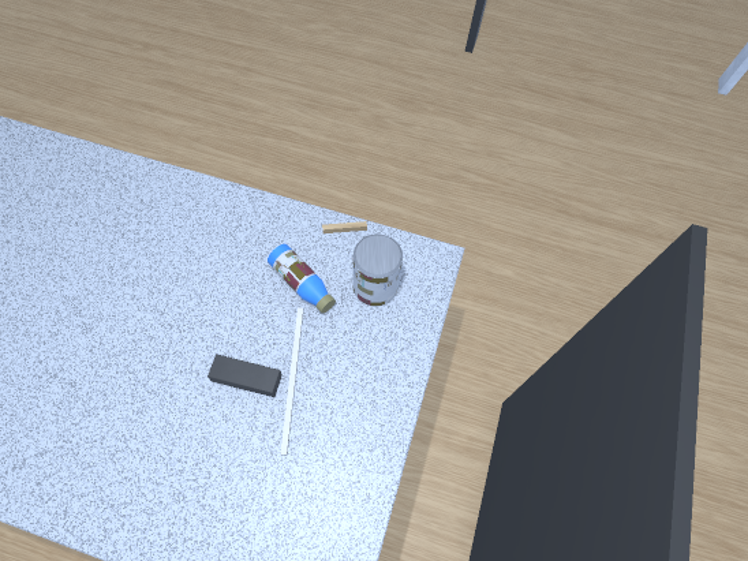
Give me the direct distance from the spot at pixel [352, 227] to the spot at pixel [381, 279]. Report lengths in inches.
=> 6.9 inches.
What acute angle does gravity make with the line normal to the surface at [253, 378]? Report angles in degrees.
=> 1 degree.
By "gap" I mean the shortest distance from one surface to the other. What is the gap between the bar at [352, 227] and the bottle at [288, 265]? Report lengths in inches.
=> 2.6 inches.
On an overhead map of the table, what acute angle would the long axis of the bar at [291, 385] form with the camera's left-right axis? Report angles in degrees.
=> 87 degrees.
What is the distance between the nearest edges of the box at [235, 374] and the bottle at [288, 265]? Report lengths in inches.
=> 4.4 inches.
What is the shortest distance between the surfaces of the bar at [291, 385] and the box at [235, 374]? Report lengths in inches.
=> 0.5 inches.
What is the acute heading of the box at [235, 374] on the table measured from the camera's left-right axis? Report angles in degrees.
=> 13 degrees.
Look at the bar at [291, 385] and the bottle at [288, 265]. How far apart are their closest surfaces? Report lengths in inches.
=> 0.4 inches.
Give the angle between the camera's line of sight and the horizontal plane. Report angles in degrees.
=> 64 degrees.
